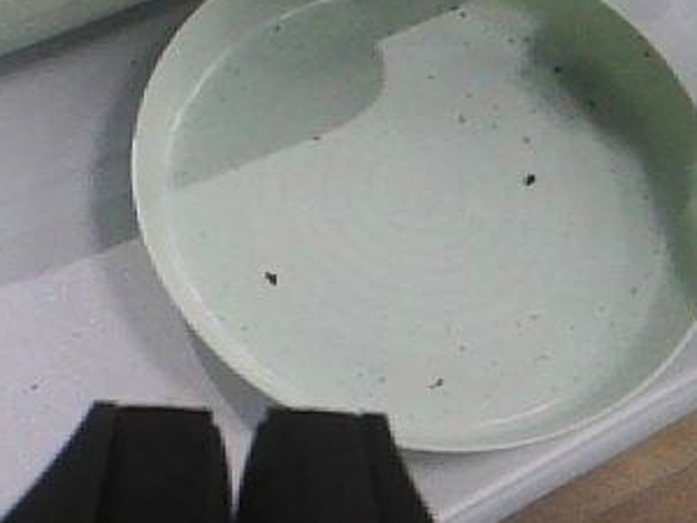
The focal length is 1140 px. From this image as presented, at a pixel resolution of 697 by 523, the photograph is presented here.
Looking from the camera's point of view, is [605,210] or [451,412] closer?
[451,412]

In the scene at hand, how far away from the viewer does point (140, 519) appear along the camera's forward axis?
9.2cm

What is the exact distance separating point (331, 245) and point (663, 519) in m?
0.846

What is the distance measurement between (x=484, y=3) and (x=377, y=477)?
1.070ft

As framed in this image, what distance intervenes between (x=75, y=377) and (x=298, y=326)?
6.9 cm

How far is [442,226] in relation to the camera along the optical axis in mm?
368

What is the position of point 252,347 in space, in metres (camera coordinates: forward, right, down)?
(0.342, -0.029, 0.026)

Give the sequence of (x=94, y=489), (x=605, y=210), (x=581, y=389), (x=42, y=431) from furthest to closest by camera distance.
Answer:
(x=605, y=210) > (x=581, y=389) > (x=42, y=431) > (x=94, y=489)

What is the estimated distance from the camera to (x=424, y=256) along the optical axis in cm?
36.3

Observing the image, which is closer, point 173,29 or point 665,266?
point 665,266

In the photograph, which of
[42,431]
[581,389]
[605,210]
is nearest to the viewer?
[42,431]

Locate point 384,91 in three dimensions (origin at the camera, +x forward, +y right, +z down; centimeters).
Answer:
(38.7, 1.2, -5.7)

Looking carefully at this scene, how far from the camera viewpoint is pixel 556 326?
0.359 metres

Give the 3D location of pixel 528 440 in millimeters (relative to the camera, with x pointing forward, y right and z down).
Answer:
(331, 50, 50)

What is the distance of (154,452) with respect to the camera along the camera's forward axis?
10.2 centimetres

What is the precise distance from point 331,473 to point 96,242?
0.269 meters

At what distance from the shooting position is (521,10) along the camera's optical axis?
0.404 meters

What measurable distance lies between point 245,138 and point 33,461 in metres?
0.123

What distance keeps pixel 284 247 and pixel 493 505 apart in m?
0.099

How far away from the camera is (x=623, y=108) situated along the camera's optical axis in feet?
1.291

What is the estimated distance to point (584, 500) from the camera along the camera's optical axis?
1.110 meters

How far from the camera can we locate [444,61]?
1.296ft
